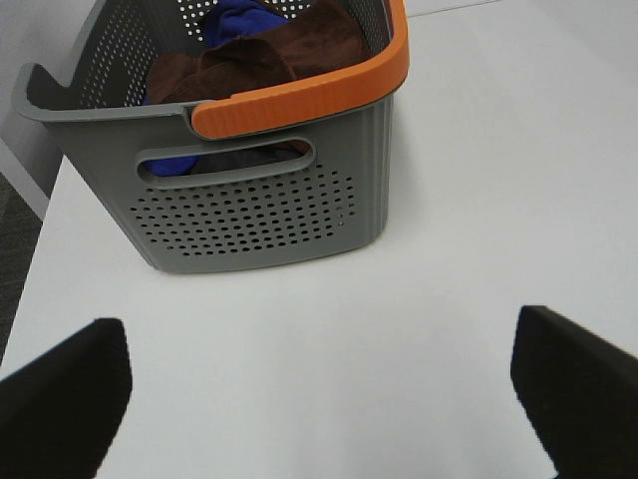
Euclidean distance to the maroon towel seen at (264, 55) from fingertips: 16.9 inches
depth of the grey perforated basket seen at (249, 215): 14.9 inches
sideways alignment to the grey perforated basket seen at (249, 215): left: 1.9 inches
